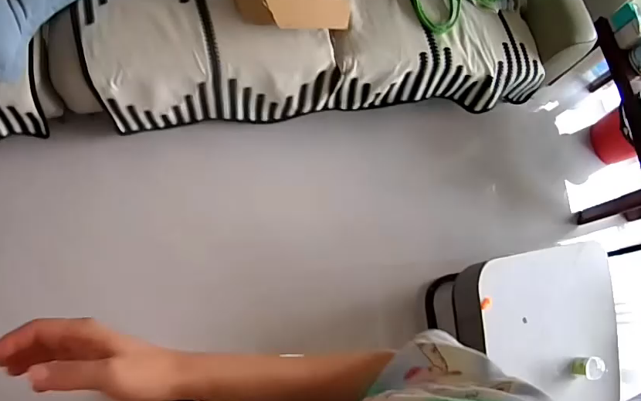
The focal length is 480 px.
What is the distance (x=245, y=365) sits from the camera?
352 mm

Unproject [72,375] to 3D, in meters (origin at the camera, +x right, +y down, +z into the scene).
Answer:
(-0.162, 0.117, 0.270)

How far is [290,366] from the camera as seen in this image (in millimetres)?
366

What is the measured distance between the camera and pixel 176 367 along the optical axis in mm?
325

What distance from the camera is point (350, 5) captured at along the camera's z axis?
125.2 cm

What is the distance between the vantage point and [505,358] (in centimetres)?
125.8

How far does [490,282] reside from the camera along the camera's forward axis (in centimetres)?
122.3

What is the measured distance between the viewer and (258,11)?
113.3 centimetres

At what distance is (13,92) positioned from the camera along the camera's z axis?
1060 millimetres

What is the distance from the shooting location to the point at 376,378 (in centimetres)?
39.1
